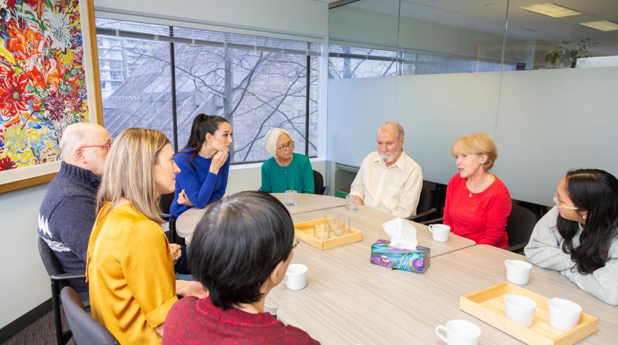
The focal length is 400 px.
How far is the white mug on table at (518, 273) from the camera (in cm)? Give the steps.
Edge pixels: (504, 266), (532, 266)
True size ~ 10.8 cm
Size in pixels = 532 - 504 = 28 px
Depth = focal length * true size / size in pixels = 400 * 10.8 / 28 = 154.3 cm
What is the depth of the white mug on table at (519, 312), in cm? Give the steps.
Edge pixels: (522, 295), (522, 326)
True size ~ 9.3 cm
Size in pixels = 326 - 295 = 31 px
Depth = focal length * true size / size in pixels = 400 * 9.3 / 31 = 120.0 cm
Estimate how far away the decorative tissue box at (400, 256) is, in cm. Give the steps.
Edge pixels: (370, 251), (429, 261)
True size ~ 25.4 cm
Size in pixels = sqrt((429 - 370)**2 + (261 - 251)**2) = 60 px
Depth = focal length * true size / size in pixels = 400 * 25.4 / 60 = 169.3 cm
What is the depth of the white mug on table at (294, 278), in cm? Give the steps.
Edge pixels: (296, 263), (296, 290)
True size ~ 10.1 cm
Size in pixels = 290 - 263 = 27 px
Depth = focal length * true size / size in pixels = 400 * 10.1 / 27 = 149.6 cm
